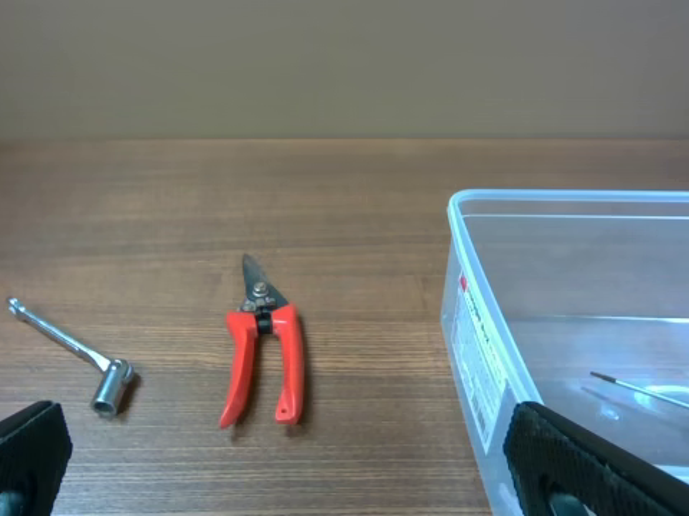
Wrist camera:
Along the gripper's pointing direction, how far is the fingertip plane from the container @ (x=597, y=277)? [cm] A rough figure will do. Say it as you would aloud.
twenty centimetres

I need the approach-axis distance from the fingertips to the printed label. [cm] A rough figure will do. Say it as you would aloud.
eleven centimetres

How should I move, left or right, to get my gripper in line with the red pliers?
left

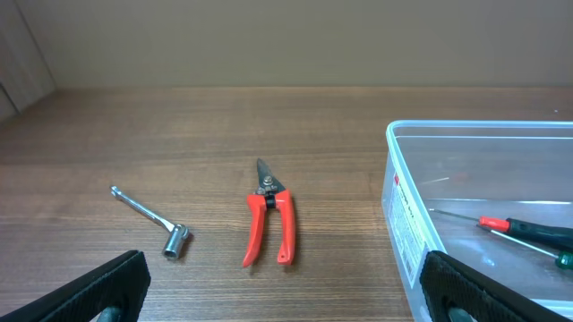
Along the gripper's pointing direction, how far is the fingertip plane from the printed label? [cm] A rough figure will do. Say it as you would aloud.
ten centimetres

I need the approach-axis distance from the fingertips to the red pliers. [cm] A rough figure will do. Say it as you would aloud.
twenty-one centimetres

How should I move, left or right, to get my gripper in line with the container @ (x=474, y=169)?
right

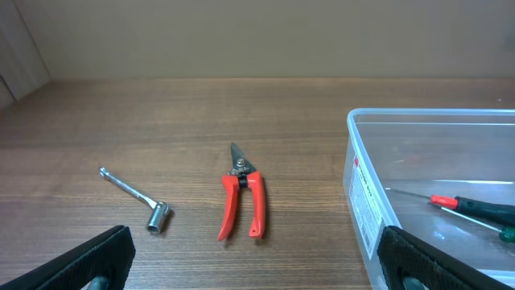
Along the gripper's pointing direction, how far is the fingertip plane from the container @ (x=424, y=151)? [cm] A rough figure will do. Say it as you would aloud.
twenty centimetres

I need the approach-axis distance from the fingertips to the red pliers. [cm] A rough figure will do. Say it as you would aloud.
twenty-two centimetres

How should I move, left or right, to get my gripper in line with the red pliers?
left

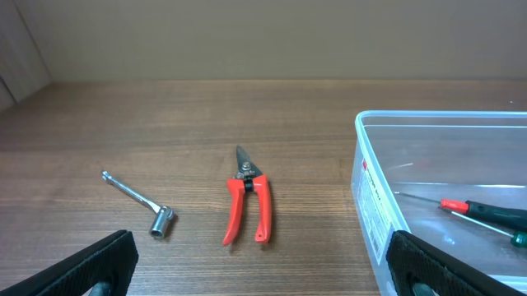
Along the gripper's pointing direction, how far is the fingertip plane from the container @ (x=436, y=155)? [cm] A rough figure will do. Say it as you would aloud.
twenty centimetres

I need the approach-axis distance from the fingertips to the printed label. [cm] A rough figure will do. Say it as you would aloud.
nine centimetres

How should I move, left or right, to get my gripper in line with the container?
right

